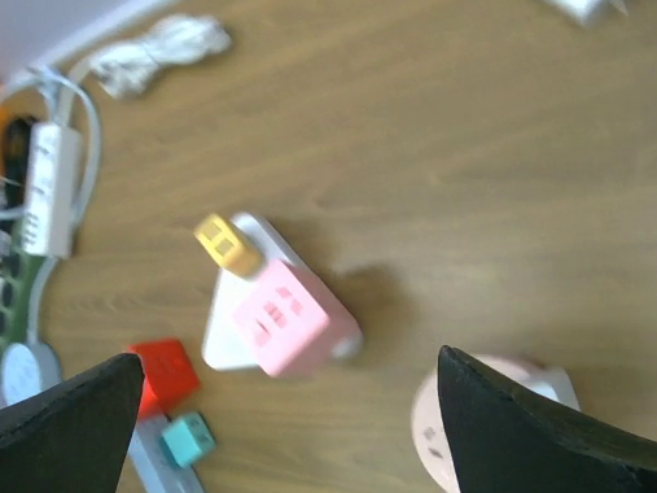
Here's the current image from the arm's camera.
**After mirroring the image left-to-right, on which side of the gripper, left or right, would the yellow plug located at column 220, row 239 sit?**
right

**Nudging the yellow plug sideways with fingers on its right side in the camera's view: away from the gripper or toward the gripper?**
away from the gripper

